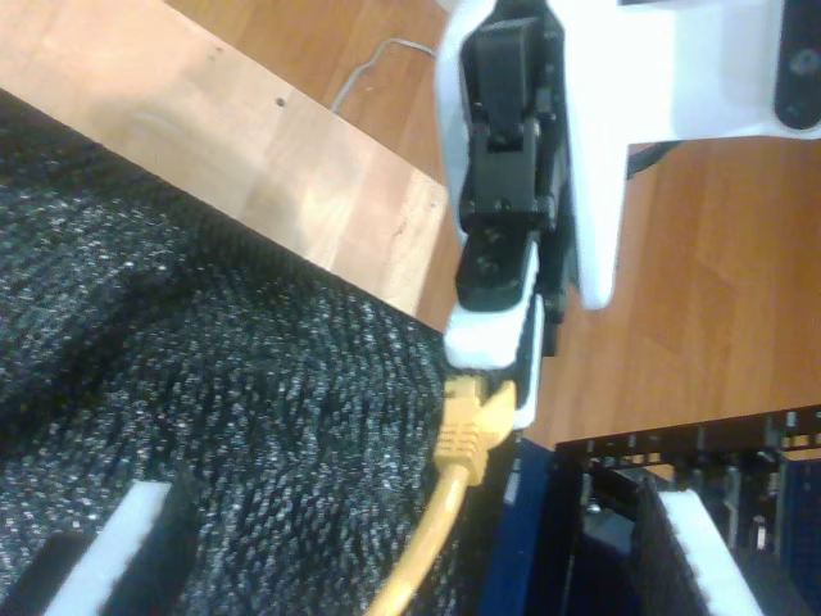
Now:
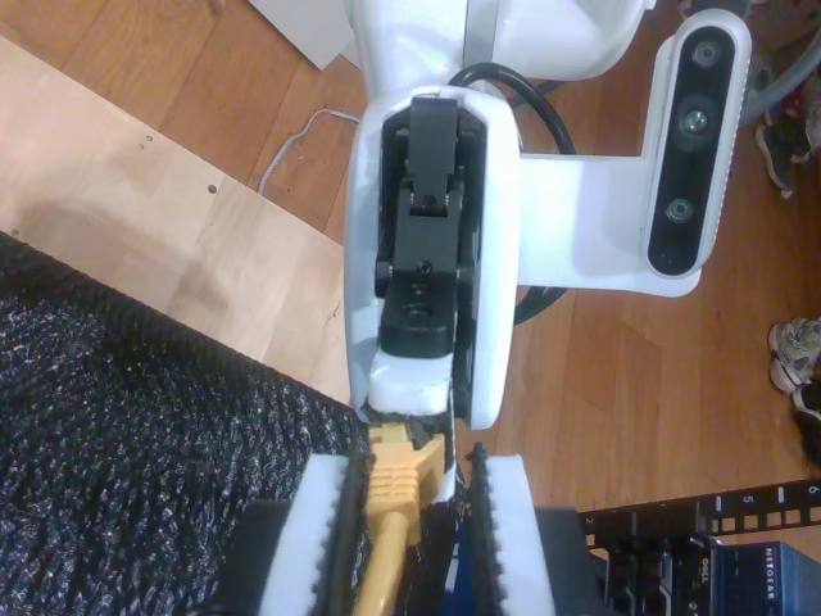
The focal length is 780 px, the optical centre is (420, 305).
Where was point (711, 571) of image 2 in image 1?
[779, 485]
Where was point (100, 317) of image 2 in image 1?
[172, 218]
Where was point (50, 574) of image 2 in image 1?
[125, 460]
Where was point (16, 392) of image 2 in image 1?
[93, 285]
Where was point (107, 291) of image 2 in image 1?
[178, 193]
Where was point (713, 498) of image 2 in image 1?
[785, 414]
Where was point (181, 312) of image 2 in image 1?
[251, 221]
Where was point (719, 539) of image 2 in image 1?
[788, 454]
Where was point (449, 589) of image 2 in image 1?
[509, 501]
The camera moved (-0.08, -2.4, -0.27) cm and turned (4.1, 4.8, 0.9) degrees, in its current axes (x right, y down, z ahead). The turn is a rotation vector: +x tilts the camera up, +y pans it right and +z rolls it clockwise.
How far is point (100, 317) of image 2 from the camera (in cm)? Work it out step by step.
Same point in image 1: (172, 218)
Lens distortion: small
With the camera's turn undone = (172, 218) rotated by (-4.1, -4.8, -0.9) degrees = (98, 277)
Parallax in y = 277 − 317 = -40 px
Pixels from centre = 277 − 305 = -28 px
Depth = (focal length × move down − pixels from centre × move ahead) ÷ parallax = (780 × (-2.4) − (-28) × (-0.27)) ÷ (-40) = (-1872 − 7.56) ÷ (-40) = -1879.56 ÷ (-40) = 47.0 cm
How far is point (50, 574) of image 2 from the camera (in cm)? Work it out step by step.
Same point in image 1: (125, 460)
Lens distortion: small
With the camera's turn undone = (125, 460) rotated by (-4.1, -4.8, -0.9) degrees = (45, 531)
Parallax in y = 531 − 574 = -43 px
Pixels from centre = 531 − 305 = 226 px
Depth = (focal length × move down − pixels from centre × move ahead) ÷ parallax = (780 × (-2.4) − 226 × (-0.27)) ÷ (-43) = (-1872 − (-61.02)) ÷ (-43) = -1810.98 ÷ (-43) = 42.1 cm
